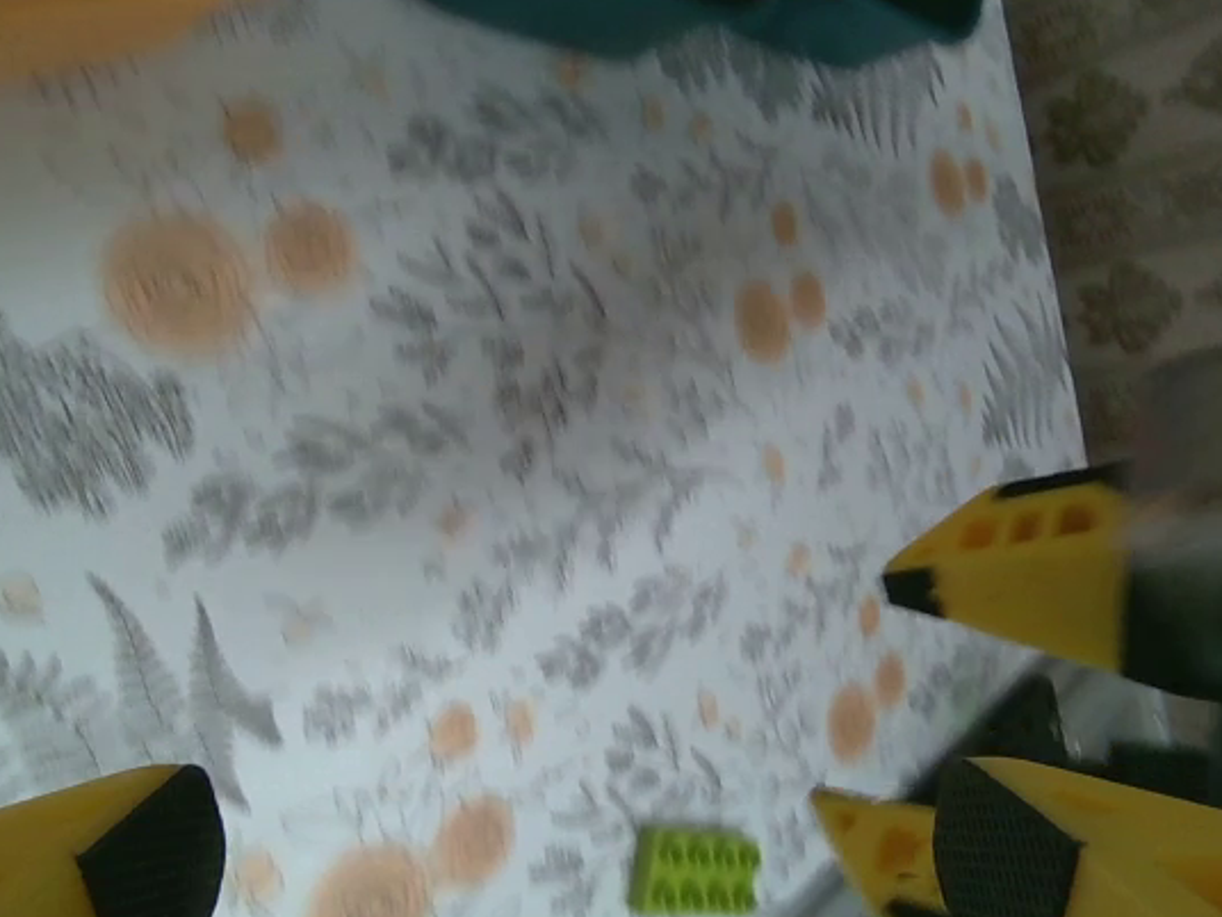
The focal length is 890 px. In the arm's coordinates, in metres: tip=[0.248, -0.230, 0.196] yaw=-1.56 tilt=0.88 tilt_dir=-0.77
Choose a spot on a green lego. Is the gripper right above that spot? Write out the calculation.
Green lego: pixel (696, 870)
Where the gripper would land: (129, 681)
Error right in the image ≈ 0.210 m
Error up in the image ≈ -0.088 m
Image right, in the arm's axes = (cos(yaw), sin(yaw)) = (cos(-1.56), sin(-1.56)) = (0.011, -1.000)
Image up, in the arm's axes = (-sin(yaw), cos(yaw)) = (1.000, 0.011)
Move = error right × image right + error up × image up = 0.210 × (0.011, -1.000) + (-0.088) × (1.000, 0.011) = (-0.086, -0.211) m
Goal = tip + move = (0.248, -0.230) + (-0.086, -0.211) = (0.162, -0.441) m
Length of the move = √((-0.086)² + (-0.211)²) = 0.228 m
Lined up (within 0.02 m)? 0.228 ≥ 0.02, so no
